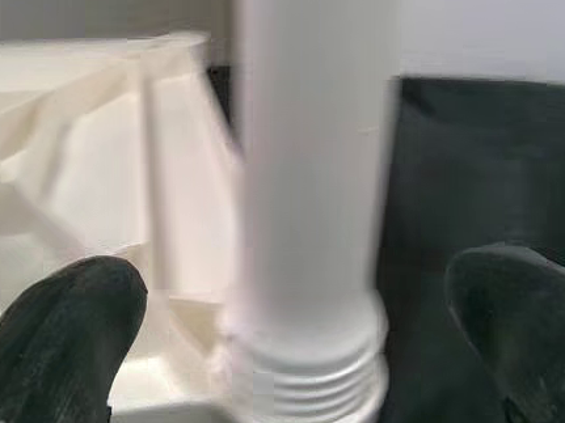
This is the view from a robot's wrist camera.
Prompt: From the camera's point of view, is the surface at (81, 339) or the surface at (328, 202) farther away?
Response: It's the surface at (328, 202).

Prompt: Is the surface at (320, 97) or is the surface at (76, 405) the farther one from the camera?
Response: The surface at (320, 97) is further away.

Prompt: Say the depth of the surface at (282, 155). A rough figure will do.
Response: 0.13 metres.

